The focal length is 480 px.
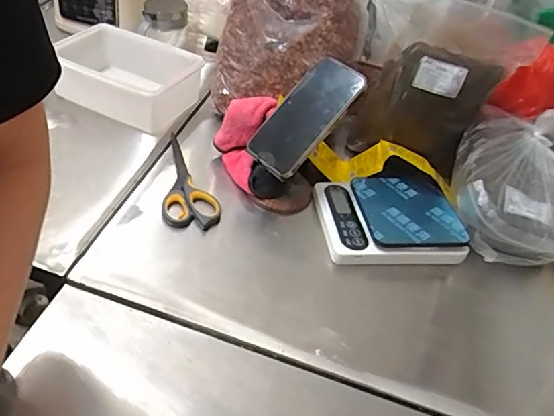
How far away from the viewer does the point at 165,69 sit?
786 millimetres

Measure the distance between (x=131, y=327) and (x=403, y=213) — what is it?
0.354 meters

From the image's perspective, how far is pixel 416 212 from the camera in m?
0.626

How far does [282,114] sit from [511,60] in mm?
303

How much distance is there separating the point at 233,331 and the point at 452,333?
24.1 centimetres

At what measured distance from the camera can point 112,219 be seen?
0.584m

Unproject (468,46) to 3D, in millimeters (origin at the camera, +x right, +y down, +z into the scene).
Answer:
(253, -215, 655)

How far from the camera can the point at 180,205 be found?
610 mm

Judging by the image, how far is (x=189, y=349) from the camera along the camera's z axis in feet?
1.560

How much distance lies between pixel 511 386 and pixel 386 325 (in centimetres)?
12.7

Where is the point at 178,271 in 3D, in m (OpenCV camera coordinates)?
(-0.114, 0.073, 0.546)

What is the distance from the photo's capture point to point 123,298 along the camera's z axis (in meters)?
0.506

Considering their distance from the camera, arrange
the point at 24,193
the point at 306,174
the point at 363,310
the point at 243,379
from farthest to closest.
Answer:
the point at 306,174 → the point at 363,310 → the point at 243,379 → the point at 24,193

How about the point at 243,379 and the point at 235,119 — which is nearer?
the point at 243,379

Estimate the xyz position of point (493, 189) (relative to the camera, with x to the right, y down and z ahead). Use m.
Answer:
(0.262, -0.023, 0.609)

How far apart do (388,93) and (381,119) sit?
0.040 metres

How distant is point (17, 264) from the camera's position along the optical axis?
13.10 inches

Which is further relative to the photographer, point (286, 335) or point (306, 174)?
point (306, 174)

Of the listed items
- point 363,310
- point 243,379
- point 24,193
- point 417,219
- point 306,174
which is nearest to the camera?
point 24,193

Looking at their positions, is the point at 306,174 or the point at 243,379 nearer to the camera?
the point at 243,379

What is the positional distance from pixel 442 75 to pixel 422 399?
1.294 feet

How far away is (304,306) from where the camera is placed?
53.7 centimetres

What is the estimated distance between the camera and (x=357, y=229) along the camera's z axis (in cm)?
61.2
